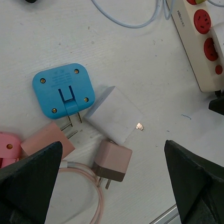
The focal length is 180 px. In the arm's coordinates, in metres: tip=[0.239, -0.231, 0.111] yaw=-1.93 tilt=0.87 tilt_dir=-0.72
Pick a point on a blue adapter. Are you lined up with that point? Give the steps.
Blue adapter: at (63, 89)
Where the gripper would land, going straight down: (86, 128)
Offset right in the image ≈ -0.030 m
Offset up in the image ≈ 0.049 m
Image right, in the arm's axes = (cos(yaw), sin(yaw)) = (cos(-1.93), sin(-1.93)) = (-0.352, -0.936)
Image up, in the arm's axes = (-sin(yaw), cos(yaw)) = (0.936, -0.352)
Move = offset right × image right + offset up × image up = -0.030 × (-0.352, -0.936) + 0.049 × (0.936, -0.352) = (0.056, 0.011) m
Goal = tip + move = (0.239, -0.231) + (0.056, 0.011) = (0.295, -0.220) m
Distance to move = √(0.056² + 0.011²) = 0.057 m
Lined up (within 0.02 m)? 0.057 ≥ 0.02, so no
